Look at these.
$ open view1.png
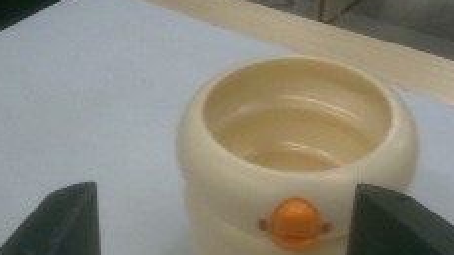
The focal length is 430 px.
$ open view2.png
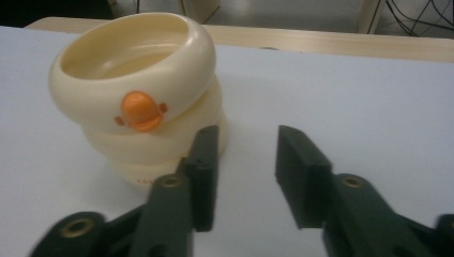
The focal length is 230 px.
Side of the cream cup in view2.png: left.
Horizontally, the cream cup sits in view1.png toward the right.
